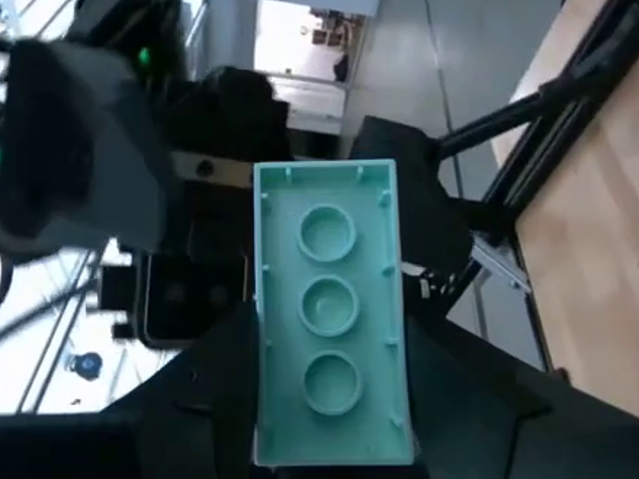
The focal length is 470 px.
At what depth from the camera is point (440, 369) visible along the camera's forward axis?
0.08 meters

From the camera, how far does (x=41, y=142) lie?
0.400 feet

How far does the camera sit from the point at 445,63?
11.974 feet

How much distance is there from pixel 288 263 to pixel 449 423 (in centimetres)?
4.2

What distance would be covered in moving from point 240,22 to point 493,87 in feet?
11.70

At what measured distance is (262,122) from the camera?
0.17 m

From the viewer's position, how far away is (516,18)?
2578 millimetres

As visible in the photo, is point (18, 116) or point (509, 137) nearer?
point (18, 116)

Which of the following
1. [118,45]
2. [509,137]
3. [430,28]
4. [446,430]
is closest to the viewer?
[446,430]

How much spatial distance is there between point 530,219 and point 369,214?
1.928 feet

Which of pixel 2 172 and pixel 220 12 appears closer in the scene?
pixel 2 172

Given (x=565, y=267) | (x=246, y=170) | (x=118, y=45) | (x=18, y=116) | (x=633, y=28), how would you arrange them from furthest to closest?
(x=565, y=267) → (x=633, y=28) → (x=118, y=45) → (x=246, y=170) → (x=18, y=116)

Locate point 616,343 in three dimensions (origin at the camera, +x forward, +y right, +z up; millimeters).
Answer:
(446, 271, -95)

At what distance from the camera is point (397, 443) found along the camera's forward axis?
92 millimetres

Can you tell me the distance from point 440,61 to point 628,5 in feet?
11.59

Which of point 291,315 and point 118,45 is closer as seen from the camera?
point 291,315

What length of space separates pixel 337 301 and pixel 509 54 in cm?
288.0

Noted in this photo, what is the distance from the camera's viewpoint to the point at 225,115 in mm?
166

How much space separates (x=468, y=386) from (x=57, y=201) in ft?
0.37

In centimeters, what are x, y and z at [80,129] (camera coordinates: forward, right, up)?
(12.1, -6.4, 3.0)

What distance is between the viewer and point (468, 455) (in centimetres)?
7.3

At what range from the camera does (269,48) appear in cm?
555.9

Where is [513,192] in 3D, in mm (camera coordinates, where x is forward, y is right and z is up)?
(643, 257, 63)
